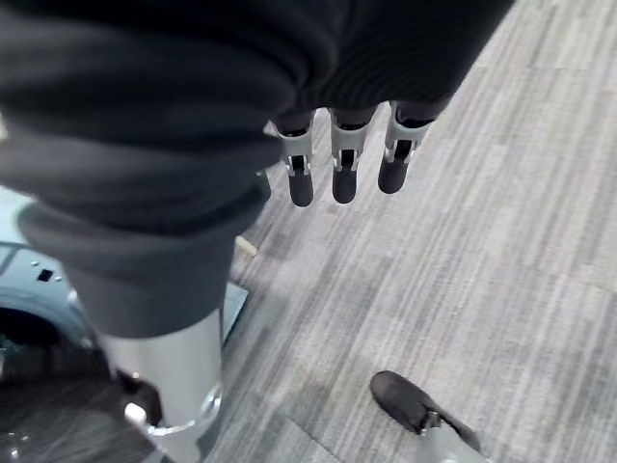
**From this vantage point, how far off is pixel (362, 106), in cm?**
Roughly 6.9 centimeters

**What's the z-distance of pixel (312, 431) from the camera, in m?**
Roughly 0.493 meters

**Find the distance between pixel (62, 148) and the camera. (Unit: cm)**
Roughly 4.4 centimeters

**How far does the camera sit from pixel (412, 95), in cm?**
Roughly 6.7 centimeters

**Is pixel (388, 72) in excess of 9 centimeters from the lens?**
No

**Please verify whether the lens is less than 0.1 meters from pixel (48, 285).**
No

